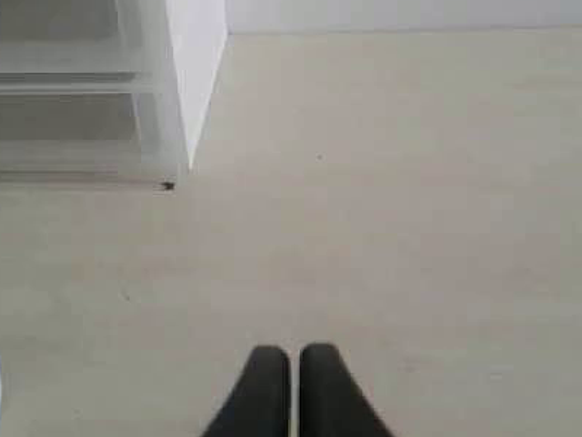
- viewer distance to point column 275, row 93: 22.5 in.
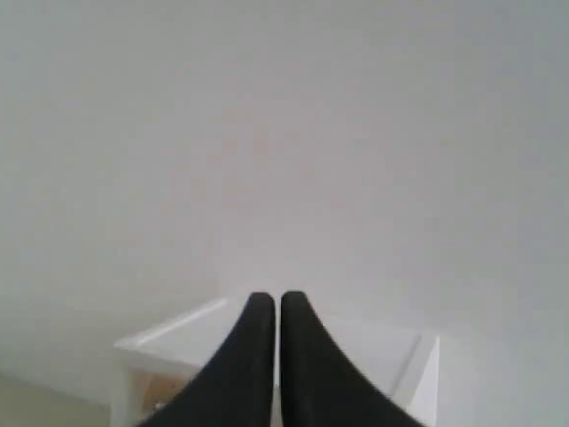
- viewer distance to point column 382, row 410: 2.8 in.
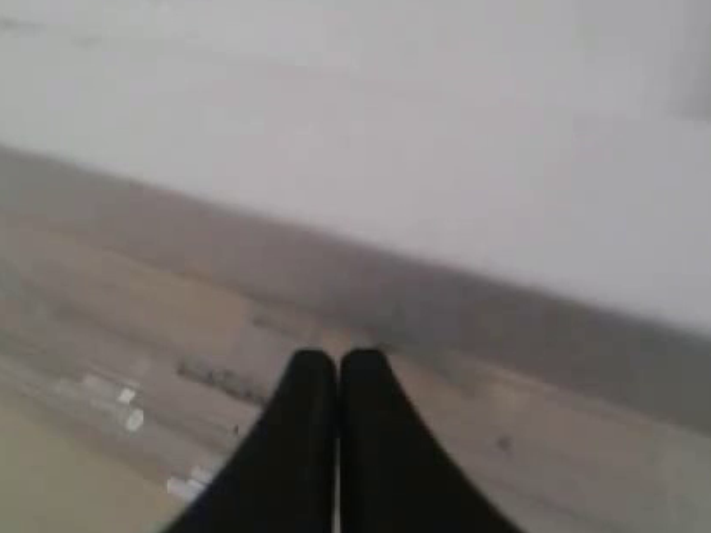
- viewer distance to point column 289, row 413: 3.8 in.
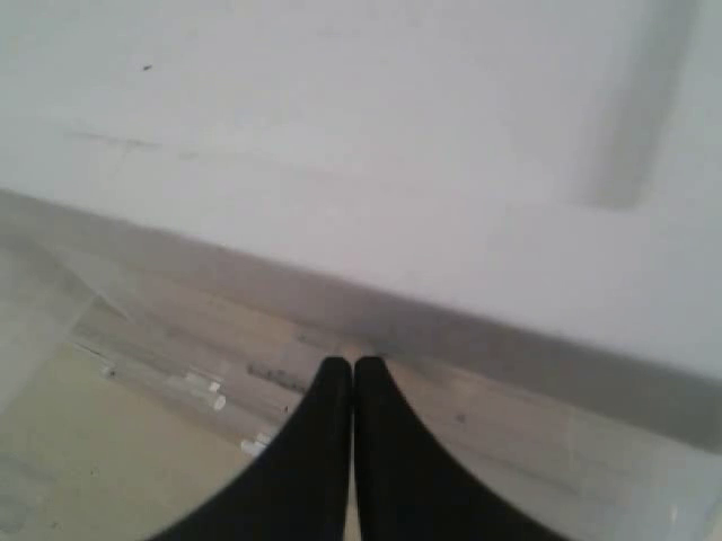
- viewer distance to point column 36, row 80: 6.5 in.
